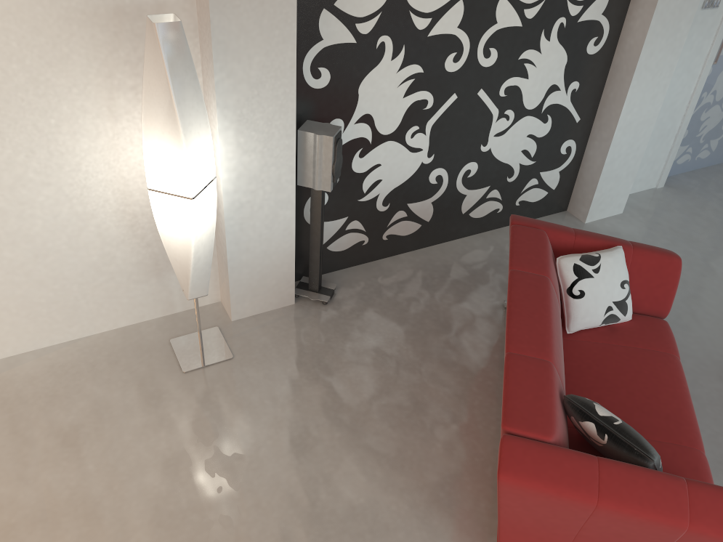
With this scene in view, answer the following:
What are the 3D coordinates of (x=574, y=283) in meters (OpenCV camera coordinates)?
(1.07, 0.06, 3.25)

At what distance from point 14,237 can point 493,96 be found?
2.82 meters

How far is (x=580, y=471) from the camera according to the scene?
223 centimetres

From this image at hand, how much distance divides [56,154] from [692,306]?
3826mm

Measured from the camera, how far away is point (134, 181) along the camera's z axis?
10.5 feet

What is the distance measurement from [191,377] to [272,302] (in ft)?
2.25

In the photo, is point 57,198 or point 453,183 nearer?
point 57,198

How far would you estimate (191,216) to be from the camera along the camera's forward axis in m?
2.89

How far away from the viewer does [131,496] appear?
2820 mm

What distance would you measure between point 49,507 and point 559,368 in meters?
2.26

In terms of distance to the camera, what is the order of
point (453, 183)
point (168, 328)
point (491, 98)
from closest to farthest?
1. point (168, 328)
2. point (491, 98)
3. point (453, 183)

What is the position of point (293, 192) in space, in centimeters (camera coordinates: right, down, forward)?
(-36, -42, 347)

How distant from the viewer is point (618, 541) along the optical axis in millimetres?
2336

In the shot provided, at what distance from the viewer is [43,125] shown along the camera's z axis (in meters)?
2.86

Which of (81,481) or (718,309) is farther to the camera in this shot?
(718,309)

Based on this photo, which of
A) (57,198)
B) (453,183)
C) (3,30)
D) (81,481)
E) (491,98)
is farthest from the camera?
(453,183)

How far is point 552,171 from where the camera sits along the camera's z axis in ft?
15.5

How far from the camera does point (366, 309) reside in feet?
12.9

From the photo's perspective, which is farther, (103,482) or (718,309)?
(718,309)

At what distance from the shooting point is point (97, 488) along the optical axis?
2.84m

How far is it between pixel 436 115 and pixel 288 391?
1853 millimetres

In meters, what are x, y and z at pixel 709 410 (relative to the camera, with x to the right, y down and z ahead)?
(1.87, 0.75, 3.47)

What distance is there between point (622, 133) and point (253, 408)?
3.16 meters
